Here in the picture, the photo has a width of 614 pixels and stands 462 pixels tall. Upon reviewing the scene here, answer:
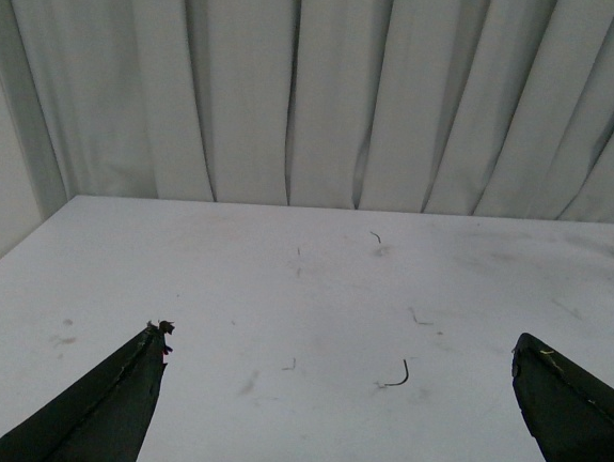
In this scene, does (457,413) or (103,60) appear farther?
(103,60)

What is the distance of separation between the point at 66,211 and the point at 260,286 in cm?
37.0

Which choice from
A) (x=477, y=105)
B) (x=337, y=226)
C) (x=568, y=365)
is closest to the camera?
(x=568, y=365)

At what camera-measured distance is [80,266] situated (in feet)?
1.810

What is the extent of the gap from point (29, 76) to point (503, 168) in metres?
0.705

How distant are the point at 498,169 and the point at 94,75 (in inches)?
24.02

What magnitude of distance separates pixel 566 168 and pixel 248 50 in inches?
19.85

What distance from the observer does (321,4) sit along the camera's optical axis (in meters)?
0.536

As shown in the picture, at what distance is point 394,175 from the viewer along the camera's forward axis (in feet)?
2.221

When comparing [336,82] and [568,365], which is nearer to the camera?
[568,365]

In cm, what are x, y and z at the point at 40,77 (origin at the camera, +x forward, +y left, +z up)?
(58.7, 37.5, 21.5)

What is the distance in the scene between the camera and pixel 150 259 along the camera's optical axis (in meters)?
0.572

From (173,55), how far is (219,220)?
245 mm

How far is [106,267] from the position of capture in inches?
21.73

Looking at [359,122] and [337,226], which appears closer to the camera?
[359,122]

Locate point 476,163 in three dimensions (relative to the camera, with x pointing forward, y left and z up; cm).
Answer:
(66.3, -26.2, 10.4)

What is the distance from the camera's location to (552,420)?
86 mm

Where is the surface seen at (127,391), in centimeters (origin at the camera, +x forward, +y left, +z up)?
(7.9, 3.4, -3.1)

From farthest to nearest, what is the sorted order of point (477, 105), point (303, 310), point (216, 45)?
1. point (477, 105)
2. point (216, 45)
3. point (303, 310)

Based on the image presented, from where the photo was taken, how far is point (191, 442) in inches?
13.67

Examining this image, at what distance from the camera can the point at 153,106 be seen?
60.3 centimetres

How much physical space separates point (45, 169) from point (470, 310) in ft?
2.102

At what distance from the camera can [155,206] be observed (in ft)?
2.299
